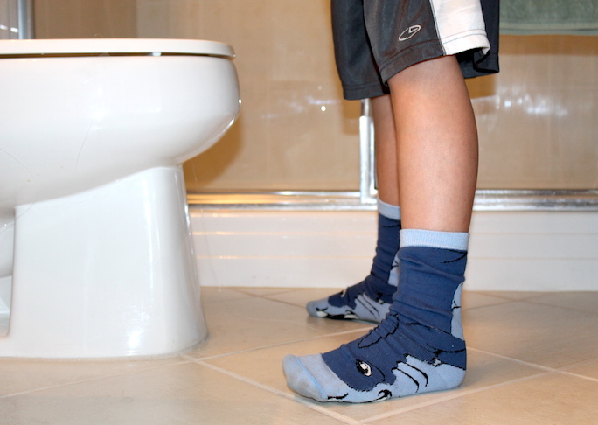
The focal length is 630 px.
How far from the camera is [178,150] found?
79 centimetres

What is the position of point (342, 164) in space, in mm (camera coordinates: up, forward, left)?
(148, 1945, -134)

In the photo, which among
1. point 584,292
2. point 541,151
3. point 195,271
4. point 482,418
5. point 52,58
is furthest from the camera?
point 541,151

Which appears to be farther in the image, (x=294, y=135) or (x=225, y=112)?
(x=294, y=135)

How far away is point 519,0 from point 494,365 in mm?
810

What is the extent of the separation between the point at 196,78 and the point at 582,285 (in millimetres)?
860

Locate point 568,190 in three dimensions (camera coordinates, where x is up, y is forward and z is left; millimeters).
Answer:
(49, 1374, -591)

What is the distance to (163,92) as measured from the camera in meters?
0.74

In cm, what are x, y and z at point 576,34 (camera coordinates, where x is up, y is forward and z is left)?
(37, 131, -58)

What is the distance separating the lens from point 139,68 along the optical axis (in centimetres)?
73

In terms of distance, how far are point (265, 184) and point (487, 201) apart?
833mm

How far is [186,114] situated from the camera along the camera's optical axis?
755 mm

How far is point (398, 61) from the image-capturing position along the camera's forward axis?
2.05ft

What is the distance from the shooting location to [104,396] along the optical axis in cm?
65

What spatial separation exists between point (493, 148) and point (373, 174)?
24.6 inches

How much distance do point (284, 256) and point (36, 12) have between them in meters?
0.65

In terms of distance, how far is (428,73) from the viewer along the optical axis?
2.07 ft

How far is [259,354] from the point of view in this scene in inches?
31.6

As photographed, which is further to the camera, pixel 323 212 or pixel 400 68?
pixel 323 212

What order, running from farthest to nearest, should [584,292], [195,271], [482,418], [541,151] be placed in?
[541,151] → [584,292] → [195,271] → [482,418]

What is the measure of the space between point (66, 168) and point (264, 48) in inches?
52.8

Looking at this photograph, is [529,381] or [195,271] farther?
[195,271]

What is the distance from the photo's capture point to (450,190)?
2.05ft
